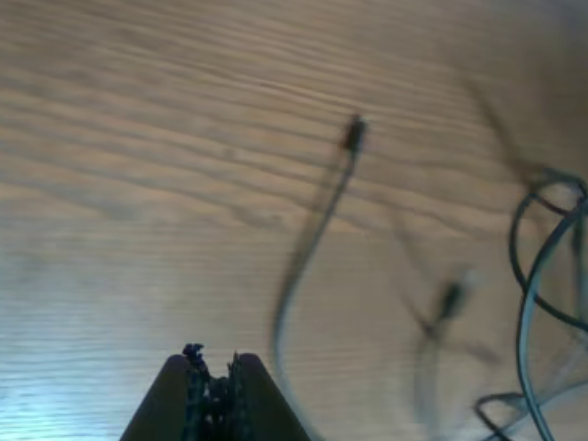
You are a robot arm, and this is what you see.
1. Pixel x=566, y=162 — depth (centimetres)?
The camera is 49 cm from pixel x=566, y=162.
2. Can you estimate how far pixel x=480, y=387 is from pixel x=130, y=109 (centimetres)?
It's about 36 cm.
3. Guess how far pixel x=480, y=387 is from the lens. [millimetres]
Close to 455 mm.
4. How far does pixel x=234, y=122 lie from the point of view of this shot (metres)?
About 0.32 m.
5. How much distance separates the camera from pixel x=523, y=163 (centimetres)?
Depth: 46 cm.
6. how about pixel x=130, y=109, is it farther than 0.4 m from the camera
nope
